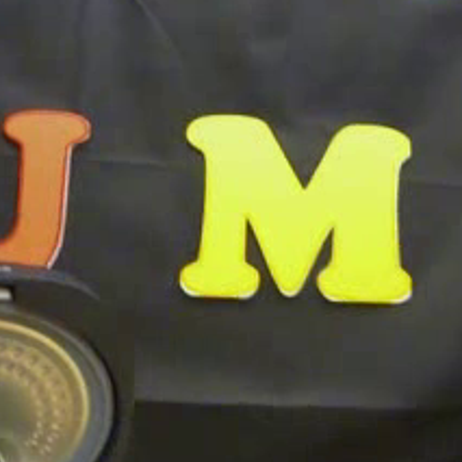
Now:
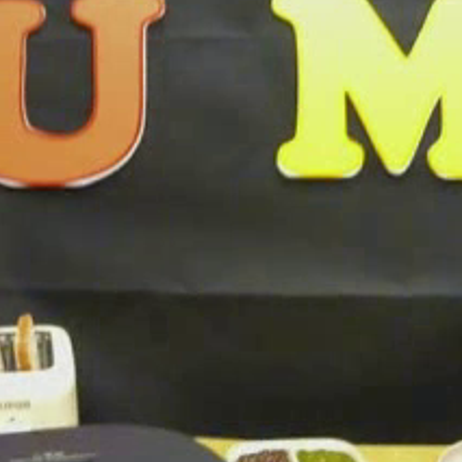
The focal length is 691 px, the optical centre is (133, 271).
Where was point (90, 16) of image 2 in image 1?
[20, 134]
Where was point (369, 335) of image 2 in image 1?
[254, 439]
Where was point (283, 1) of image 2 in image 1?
[197, 131]
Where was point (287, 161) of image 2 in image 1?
[189, 281]
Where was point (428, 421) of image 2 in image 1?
out of view
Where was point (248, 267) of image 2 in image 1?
[144, 375]
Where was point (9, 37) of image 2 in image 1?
out of view
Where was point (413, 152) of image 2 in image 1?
[304, 277]
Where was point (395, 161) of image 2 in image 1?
[288, 284]
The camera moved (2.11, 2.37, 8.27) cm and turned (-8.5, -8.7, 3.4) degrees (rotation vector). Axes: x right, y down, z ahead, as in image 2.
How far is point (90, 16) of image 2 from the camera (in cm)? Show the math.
Same point in image 1: (20, 134)
Lens distortion: too large to triangulate
Depth ≈ 89.3 cm
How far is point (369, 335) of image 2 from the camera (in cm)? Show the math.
Same point in image 1: (254, 439)
Lens distortion: too large to triangulate
Depth ≈ 88.3 cm
